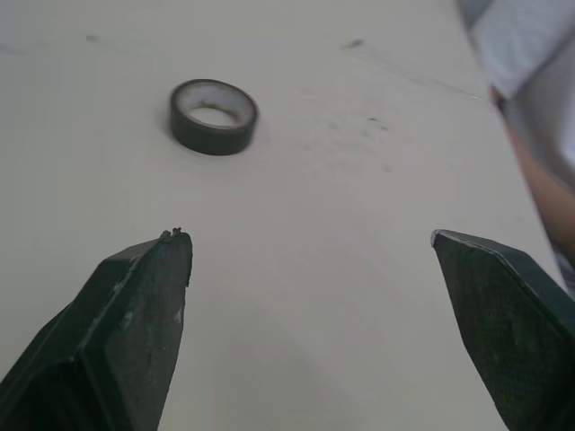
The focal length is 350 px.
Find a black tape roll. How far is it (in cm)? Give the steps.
Location: (204, 138)
Edge pixels: (171, 107), (254, 128)
Apparent size = √((254 − 171)² + (128 − 107)²) = 86 px
Real size ≈ 4.8 cm
Depth = focal length × real size / apparent size = 350 × 4.8 / 86 = 19.5 cm
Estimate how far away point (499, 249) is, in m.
0.073
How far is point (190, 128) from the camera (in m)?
0.199
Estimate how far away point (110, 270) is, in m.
0.066
